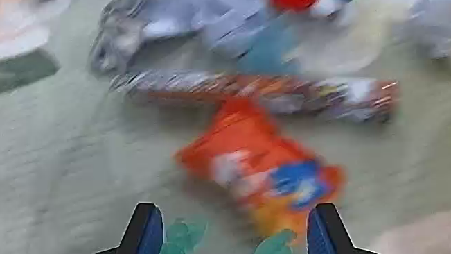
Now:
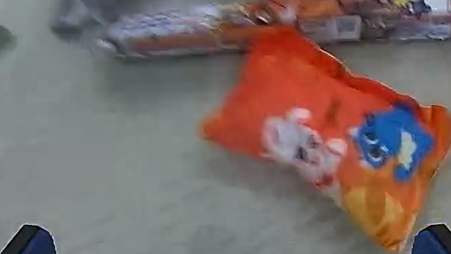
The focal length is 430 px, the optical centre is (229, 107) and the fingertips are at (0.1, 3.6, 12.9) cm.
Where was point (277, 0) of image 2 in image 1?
[247, 76]
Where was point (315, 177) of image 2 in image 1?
[236, 198]
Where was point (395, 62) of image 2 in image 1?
[319, 132]
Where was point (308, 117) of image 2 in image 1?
[243, 159]
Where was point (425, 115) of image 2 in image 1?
[326, 170]
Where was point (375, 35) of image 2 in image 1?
[311, 110]
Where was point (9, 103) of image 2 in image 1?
[45, 115]
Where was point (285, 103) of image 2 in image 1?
[232, 147]
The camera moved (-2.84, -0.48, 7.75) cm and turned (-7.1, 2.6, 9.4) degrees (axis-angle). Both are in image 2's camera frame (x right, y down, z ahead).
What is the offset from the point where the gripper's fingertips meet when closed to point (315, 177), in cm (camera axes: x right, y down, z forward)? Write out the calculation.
In image 1: (236, 198)
Lens distortion: small
With the camera's turn undone = (236, 198) rotated by (7.1, -2.6, -9.4) degrees = (227, 143)
Parallax in x = 227 - 315 = -88 px
Pixels from centre = 227 - 229 = -2 px
Depth = (focal length * move right - pixels from centre * move ahead) / parallax = (430 * (-2.84) - (-2) * 7.75) / (-88) = (-1221.2 - (-15.5)) / (-88) = -1205.7 / (-88) = 13.7 cm
Right of the camera = (x - centre x) * depth / focal length = (315 - 229) * 13.7 / 430 = 2.7 cm
Down from the camera = (y - centre y) * depth / focal length = (177 - 107) * 13.7 / 430 = 2.2 cm
From the fingertips = (right, down, depth) - fingertips = (2.7, 2.2, 13.7) - (0.1, 3.6, 12.9) = (2.6, -1.4, 0.8) cm
Would the fingertips close on that exact spot? maybe
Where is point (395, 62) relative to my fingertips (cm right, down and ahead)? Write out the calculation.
In image 1: (319, 132)
Lens distortion: noticeable, but triangulation still works here
With the camera's turn undone = (319, 132) rotated by (7.1, -2.6, -9.4) degrees = (298, 66)
Parallax in x = 298 - 395 = -97 px
Pixels from centre = 298 - 229 = 69 px
Depth = (focal length * move right - pixels from centre * move ahead) / parallax = (430 * (-2.84) - 69 * 7.75) / (-97) = (-1221.2 - 534.75) / (-97) = -1755.95 / (-97) = 18.1 cm
Right of the camera ≈ 7.4 cm
Down from the camera ≈ -2.0 cm
From the fingertips = (right, down, depth) - fingertips = (7.4, -2.0, 18.1) - (0.1, 3.6, 12.9) = (7.3, -5.6, 5.2) cm
Would the fingertips close on that exact spot? no
